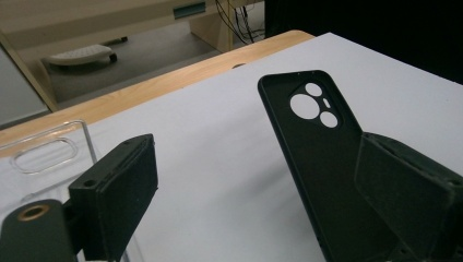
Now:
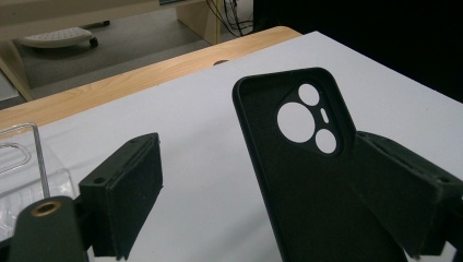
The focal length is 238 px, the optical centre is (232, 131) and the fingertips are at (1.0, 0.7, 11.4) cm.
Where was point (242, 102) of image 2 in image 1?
[265, 91]
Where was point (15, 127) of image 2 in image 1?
[67, 123]
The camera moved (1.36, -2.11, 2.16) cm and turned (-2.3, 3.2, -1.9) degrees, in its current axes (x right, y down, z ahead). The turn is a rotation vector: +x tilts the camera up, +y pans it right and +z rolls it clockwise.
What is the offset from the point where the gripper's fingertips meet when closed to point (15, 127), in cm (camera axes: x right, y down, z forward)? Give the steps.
In image 1: (67, 123)
Lens distortion: small
With the camera's turn undone = (67, 123) rotated by (2.3, -3.2, 1.9) degrees = (47, 107)
Parallax in x = 47 - 15 = 32 px
Pixels from centre = 47 - 232 = -185 px
Depth = (focal length * move right - pixels from centre * move ahead) / parallax = (238 * 1.36 - (-185) * 2.16) / 32 = (323.68 - (-399.6)) / 32 = 723.28 / 32 = 22.6 cm
Right of the camera: about -20.8 cm
Down from the camera: about -0.4 cm
From the fingertips = (right, down, depth) - fingertips = (-20.8, -0.4, 22.6) - (1.0, 0.7, 11.4) = (-21.8, -1.1, 11.2) cm
Between the fingers? no
